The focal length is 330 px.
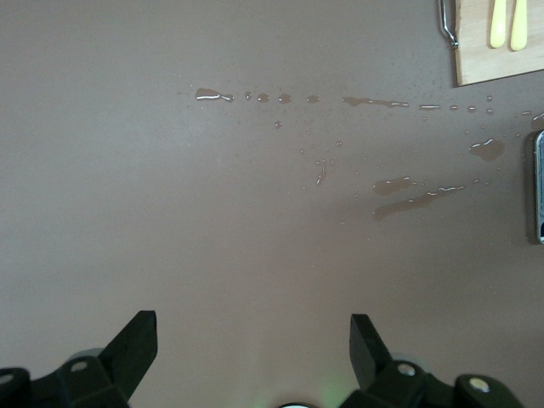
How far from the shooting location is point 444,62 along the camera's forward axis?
53.1cm

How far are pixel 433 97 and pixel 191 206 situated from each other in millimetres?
456

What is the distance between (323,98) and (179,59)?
246 millimetres

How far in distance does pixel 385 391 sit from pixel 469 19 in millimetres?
595

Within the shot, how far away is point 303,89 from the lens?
547 mm

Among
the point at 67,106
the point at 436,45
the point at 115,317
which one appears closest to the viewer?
the point at 436,45

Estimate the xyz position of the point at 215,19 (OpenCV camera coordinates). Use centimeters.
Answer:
(-9.5, -30.2, 52.6)

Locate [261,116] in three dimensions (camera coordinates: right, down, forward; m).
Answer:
(-0.023, -0.154, 0.558)

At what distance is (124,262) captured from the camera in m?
0.622

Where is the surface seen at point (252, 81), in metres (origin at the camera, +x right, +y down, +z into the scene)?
(-0.038, -0.210, 0.546)

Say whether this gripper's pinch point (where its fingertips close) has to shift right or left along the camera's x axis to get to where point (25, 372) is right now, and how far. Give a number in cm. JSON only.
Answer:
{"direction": "left", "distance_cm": 8.1}

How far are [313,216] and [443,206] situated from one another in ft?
0.761

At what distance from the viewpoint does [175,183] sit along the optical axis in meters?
0.587

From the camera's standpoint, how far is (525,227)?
588 millimetres

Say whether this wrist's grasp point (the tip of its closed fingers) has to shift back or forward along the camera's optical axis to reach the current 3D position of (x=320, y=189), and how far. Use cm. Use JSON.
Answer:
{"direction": "forward", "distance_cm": 41.9}

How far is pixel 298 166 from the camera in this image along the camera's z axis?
575mm

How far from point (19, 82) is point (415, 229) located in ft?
2.407

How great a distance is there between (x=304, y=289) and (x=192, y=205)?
10.30 inches

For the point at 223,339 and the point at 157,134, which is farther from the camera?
the point at 223,339

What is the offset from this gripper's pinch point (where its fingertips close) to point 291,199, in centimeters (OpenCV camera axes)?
(4.0, -7.7, 42.4)

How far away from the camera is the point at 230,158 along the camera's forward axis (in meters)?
0.575

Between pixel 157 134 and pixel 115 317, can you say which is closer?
pixel 157 134

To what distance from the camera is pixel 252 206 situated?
1.946 feet

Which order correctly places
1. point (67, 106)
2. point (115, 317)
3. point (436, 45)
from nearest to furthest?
point (436, 45), point (67, 106), point (115, 317)

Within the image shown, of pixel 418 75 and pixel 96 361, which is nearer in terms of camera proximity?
pixel 96 361

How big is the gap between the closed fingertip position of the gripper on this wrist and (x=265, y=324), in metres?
0.507

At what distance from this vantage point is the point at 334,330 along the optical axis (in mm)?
642
